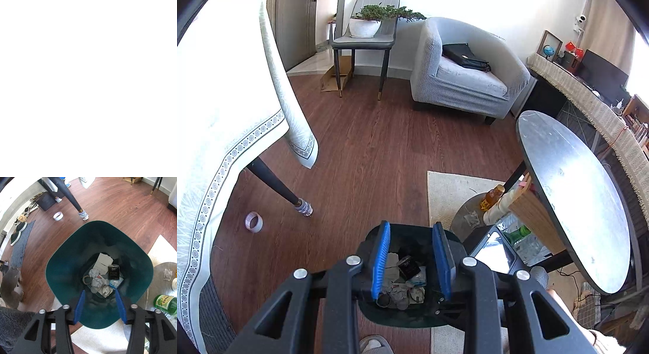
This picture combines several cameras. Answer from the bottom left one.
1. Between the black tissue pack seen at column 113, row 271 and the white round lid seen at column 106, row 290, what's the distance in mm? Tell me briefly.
107 mm
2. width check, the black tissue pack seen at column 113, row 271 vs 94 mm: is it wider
No
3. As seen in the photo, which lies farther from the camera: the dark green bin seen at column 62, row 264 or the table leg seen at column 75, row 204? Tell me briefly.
The table leg lies farther out.
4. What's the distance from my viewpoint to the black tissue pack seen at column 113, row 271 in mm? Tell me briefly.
Around 389 mm.
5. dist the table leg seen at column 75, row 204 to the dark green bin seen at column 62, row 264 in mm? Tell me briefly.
Close to 397 mm.
